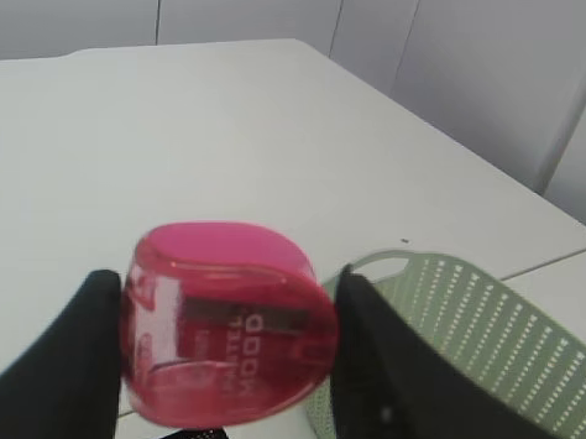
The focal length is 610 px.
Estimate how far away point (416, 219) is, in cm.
63.2
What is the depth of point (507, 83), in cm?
86.1
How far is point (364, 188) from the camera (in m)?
0.670
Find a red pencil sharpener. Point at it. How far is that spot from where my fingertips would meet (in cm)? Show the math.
Where the fingertips would meet: at (228, 317), depth ≈ 12.0 cm
Red pencil sharpener: at (229, 320), depth ≈ 10.5 cm
Forward = object depth - fingertip depth = 10.5 - 12.0 = -1.5 cm
Right of the fingertips ≈ 0.0 cm
Down from the fingertips ≈ -0.4 cm
Distance = sqrt(forward^2 + right^2 + down^2) = sqrt((-1.5)^2 + 0.0^2 + (-0.4)^2) = 1.6 cm
